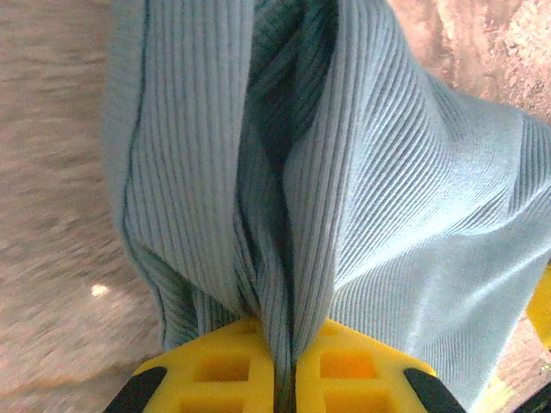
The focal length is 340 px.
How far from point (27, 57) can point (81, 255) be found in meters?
0.04

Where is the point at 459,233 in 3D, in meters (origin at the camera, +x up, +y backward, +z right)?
(-0.010, -0.125, 0.067)

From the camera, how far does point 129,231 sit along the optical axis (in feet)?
0.24

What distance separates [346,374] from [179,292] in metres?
0.04

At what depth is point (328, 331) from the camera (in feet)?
0.26

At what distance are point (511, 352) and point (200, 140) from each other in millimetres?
340

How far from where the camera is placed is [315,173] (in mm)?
66

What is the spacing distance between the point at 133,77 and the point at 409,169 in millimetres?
67

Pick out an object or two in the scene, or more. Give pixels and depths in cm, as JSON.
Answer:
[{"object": "ribbed blue cloth", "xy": [284, 216], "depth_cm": 7.5}]

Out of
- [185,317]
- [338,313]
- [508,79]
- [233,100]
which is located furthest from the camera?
[508,79]

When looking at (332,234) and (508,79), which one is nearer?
(332,234)

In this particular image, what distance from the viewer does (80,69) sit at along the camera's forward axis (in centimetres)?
6.5

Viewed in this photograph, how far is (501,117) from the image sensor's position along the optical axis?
11.4 centimetres

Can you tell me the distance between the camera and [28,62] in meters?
0.06

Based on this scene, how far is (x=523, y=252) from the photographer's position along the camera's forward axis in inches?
5.81

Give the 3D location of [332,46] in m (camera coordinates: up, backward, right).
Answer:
(0.035, -0.072, 0.011)

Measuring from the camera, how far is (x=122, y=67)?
0.06 metres

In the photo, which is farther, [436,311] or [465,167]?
[436,311]
